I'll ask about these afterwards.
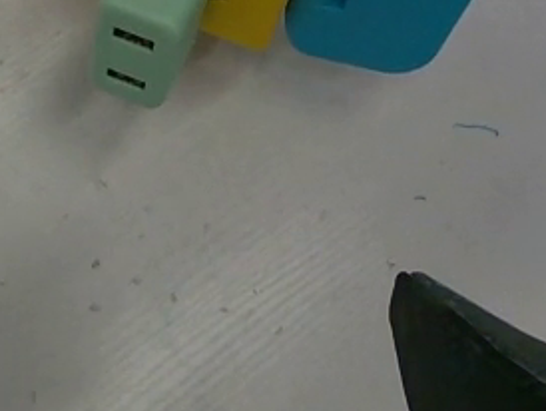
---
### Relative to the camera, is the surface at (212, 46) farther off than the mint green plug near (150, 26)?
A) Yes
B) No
A)

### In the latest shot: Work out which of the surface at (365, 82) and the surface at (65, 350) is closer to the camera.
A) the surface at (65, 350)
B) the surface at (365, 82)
A)

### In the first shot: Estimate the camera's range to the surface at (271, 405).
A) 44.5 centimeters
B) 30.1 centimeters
B)

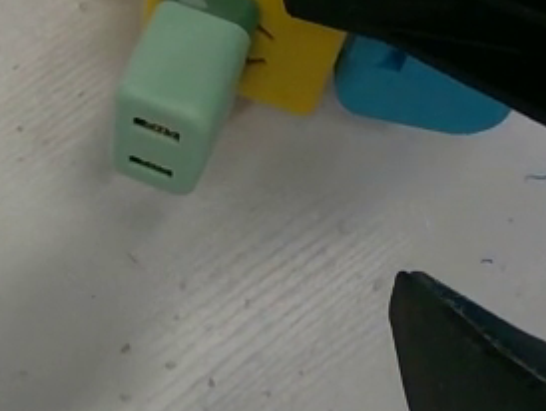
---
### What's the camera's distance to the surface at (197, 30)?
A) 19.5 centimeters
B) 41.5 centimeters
A)

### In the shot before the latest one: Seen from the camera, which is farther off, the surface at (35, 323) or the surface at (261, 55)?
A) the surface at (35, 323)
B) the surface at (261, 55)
B)

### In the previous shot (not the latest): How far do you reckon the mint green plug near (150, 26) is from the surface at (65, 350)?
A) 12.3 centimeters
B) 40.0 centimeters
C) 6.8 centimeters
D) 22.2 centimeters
A)

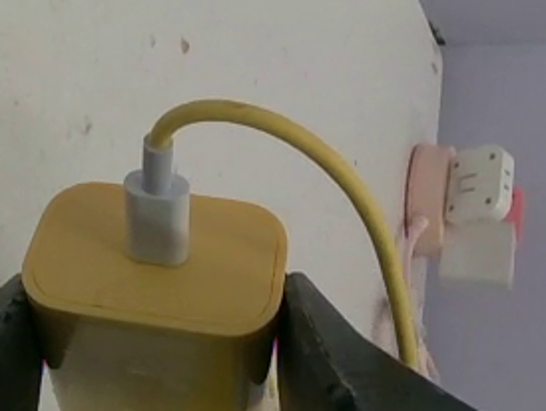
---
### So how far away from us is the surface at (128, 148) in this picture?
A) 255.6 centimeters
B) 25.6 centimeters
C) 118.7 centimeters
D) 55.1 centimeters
B)

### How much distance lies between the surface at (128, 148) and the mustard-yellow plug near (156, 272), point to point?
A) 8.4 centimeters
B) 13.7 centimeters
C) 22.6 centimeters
B)

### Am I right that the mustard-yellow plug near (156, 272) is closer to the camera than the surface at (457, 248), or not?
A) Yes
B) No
A)

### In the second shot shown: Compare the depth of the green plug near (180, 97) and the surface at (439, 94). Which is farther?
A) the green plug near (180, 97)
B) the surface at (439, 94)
B)

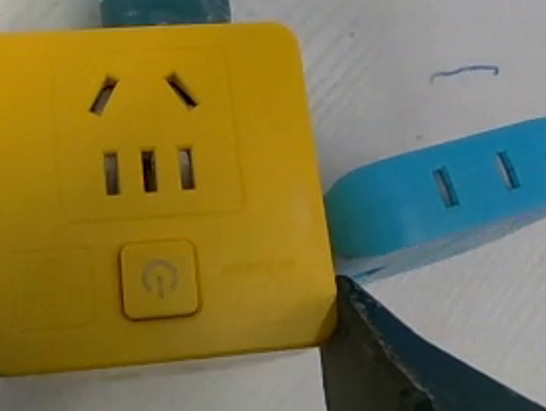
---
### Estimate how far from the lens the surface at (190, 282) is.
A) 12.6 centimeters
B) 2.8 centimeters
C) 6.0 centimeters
A)

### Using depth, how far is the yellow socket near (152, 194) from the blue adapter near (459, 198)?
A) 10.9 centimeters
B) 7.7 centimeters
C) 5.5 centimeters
C)

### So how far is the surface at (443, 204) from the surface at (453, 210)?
0.2 centimeters

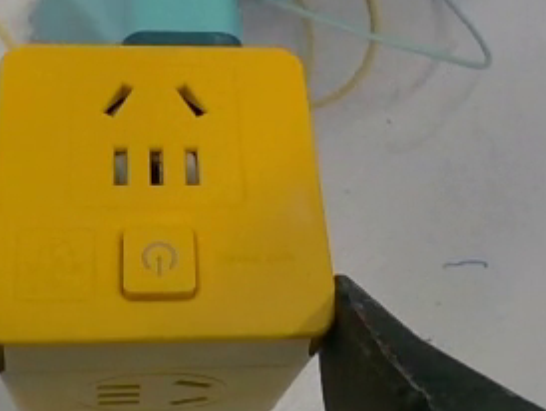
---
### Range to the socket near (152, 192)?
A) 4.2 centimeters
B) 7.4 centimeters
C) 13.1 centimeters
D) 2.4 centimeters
C)

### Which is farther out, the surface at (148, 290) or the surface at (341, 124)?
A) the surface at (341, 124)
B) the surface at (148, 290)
A)

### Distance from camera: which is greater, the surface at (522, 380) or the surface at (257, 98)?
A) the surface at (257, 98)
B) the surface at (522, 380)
B)

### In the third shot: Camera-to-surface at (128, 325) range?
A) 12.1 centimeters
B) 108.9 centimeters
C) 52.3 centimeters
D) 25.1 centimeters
A)

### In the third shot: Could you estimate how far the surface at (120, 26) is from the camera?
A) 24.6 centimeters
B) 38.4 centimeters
A)

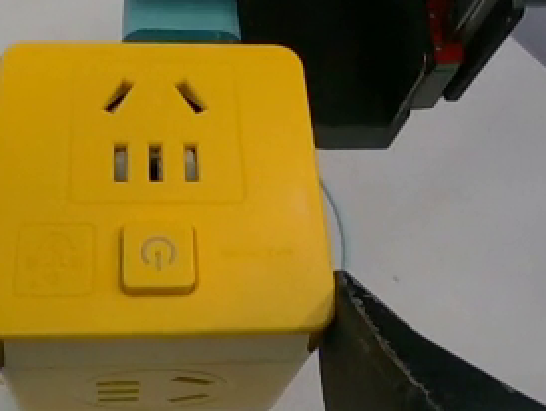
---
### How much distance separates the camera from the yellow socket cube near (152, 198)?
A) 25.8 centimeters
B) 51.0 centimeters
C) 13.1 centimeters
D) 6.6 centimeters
C)

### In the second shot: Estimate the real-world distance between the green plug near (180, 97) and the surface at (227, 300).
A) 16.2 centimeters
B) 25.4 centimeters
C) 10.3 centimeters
C)

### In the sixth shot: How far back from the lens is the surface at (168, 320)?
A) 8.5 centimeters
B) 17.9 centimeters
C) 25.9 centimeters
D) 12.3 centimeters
D)

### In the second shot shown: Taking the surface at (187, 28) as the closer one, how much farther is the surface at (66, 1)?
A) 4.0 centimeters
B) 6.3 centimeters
B)

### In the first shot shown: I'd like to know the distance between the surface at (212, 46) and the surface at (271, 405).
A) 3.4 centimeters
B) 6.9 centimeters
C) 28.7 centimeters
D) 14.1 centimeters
D)

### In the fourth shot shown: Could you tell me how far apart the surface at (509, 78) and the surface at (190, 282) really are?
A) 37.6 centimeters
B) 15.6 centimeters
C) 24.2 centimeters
B)

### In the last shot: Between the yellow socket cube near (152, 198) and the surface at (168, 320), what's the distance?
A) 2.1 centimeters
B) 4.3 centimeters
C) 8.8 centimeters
A)

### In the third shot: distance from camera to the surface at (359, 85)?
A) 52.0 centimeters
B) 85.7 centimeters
A)

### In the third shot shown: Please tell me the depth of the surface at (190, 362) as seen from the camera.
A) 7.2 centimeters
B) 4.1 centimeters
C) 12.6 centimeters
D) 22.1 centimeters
C)

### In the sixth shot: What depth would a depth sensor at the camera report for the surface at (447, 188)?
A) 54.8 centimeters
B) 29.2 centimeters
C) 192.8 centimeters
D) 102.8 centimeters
A)

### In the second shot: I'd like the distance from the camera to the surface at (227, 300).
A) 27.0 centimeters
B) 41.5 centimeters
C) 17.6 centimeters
A)

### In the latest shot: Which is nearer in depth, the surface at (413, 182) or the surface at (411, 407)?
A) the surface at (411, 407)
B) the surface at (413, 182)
A)

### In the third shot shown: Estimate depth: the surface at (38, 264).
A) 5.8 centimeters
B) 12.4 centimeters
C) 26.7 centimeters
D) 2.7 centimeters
B)

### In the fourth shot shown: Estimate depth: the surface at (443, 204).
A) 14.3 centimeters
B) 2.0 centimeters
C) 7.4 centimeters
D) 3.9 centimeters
A)

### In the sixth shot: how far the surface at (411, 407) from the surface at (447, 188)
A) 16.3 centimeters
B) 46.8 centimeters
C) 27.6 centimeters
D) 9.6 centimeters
B)

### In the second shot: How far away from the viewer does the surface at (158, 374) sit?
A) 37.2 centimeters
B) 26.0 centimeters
B)

